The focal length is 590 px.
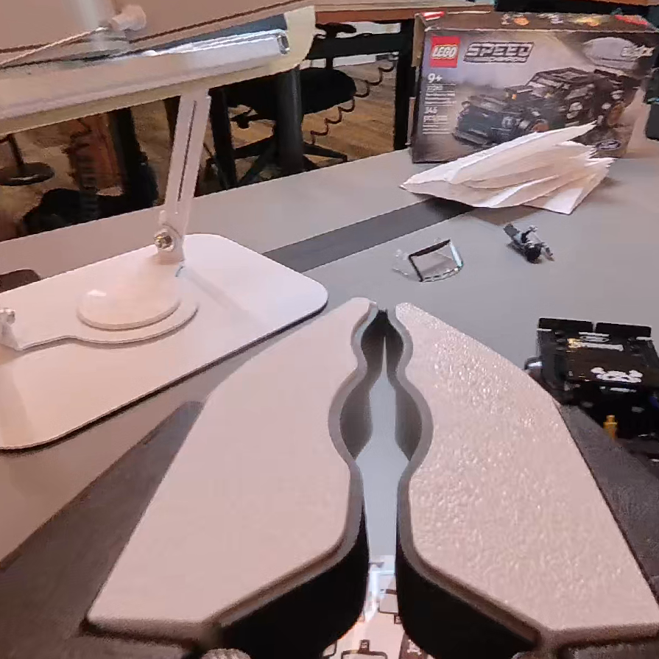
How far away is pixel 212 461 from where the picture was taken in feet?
0.278

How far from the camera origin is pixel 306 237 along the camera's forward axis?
0.517m

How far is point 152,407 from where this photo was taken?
0.326m

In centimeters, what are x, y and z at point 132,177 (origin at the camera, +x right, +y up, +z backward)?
(-63.2, 48.6, -204.1)

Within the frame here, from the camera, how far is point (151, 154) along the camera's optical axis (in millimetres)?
2948

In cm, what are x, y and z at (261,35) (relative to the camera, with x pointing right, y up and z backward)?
(-3.7, 16.5, -34.9)

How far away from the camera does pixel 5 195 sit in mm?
2644

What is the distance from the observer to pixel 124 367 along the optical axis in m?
0.354

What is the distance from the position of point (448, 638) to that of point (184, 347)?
0.317 m

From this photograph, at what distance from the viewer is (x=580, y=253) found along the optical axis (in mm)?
478

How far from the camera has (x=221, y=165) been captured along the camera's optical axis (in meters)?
1.662

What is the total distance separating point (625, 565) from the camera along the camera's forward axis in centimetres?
6.6

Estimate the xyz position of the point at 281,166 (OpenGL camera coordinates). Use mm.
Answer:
(-52, 184, -700)
